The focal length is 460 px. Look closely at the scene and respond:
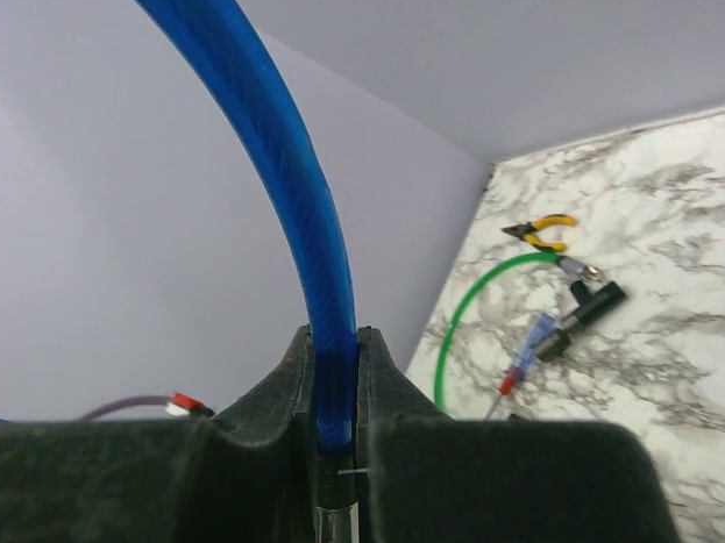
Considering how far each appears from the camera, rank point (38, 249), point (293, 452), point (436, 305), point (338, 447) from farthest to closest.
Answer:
point (436, 305) > point (38, 249) > point (338, 447) > point (293, 452)

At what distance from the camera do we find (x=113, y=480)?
0.032m

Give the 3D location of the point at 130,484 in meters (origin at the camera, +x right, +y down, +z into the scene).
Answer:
(-0.017, 0.015, 0.032)

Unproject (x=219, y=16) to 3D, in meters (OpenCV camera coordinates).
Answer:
(-0.025, -0.044, 0.079)

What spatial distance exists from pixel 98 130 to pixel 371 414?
826mm

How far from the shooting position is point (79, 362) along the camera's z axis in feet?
2.466

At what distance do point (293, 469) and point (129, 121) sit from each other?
0.826 metres

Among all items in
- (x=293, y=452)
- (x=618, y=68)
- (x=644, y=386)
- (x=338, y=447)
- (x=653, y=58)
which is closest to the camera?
(x=293, y=452)

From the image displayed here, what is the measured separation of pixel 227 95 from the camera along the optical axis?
84 millimetres

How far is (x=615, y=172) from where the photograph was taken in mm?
611

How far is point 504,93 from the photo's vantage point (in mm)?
687

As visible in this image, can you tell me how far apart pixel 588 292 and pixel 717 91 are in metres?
0.259

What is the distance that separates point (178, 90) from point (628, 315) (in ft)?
2.472

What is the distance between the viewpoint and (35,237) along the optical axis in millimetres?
720

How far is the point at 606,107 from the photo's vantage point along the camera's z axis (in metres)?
0.611

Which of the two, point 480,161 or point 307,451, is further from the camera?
point 480,161

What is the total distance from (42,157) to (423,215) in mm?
664

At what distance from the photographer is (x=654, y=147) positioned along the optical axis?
568mm

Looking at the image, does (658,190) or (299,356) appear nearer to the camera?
(299,356)

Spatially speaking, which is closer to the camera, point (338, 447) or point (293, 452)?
point (293, 452)

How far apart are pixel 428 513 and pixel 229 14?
84 mm

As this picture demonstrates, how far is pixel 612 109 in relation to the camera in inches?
24.05

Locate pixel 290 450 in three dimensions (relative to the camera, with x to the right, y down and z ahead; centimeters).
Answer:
(-1.0, 2.6, 6.5)
